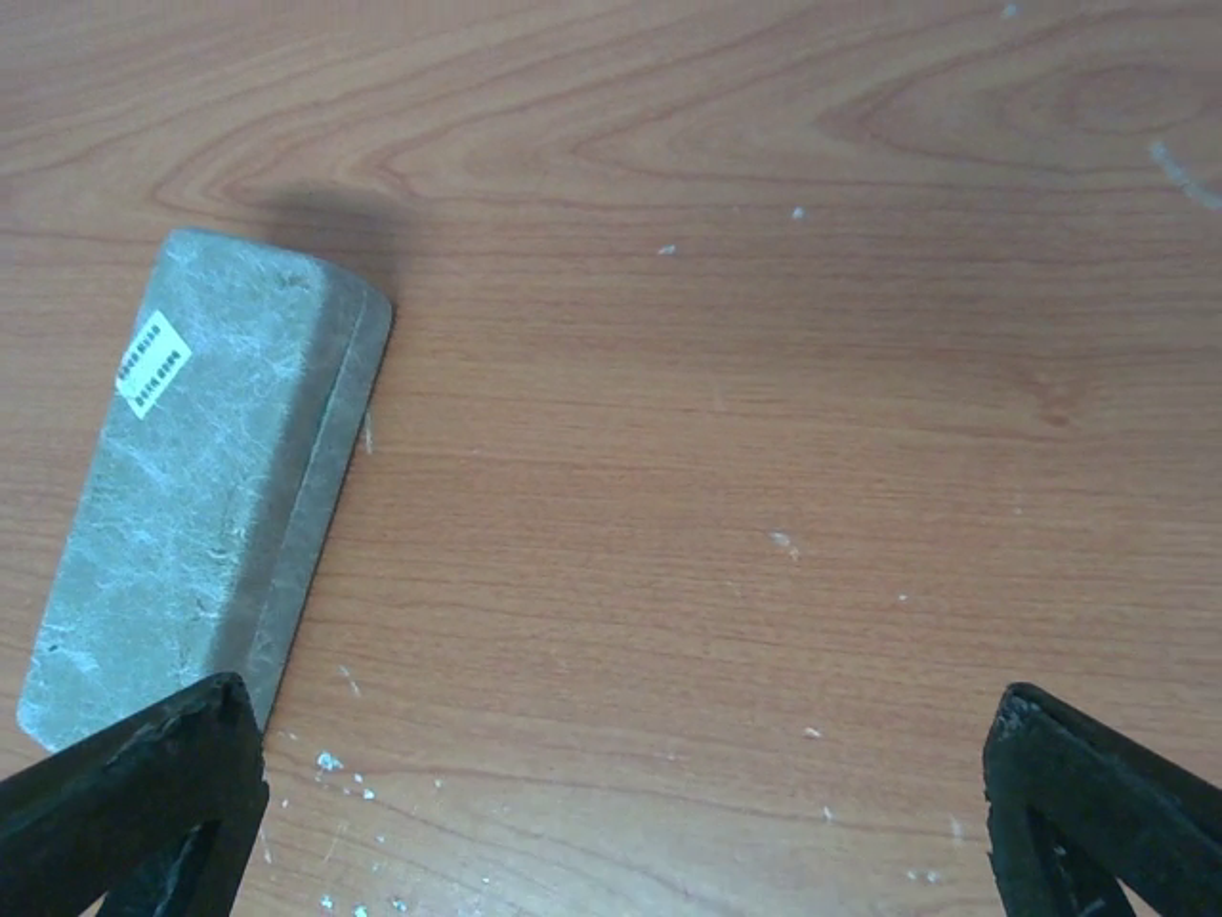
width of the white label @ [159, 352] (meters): 0.026
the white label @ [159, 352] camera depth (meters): 0.215
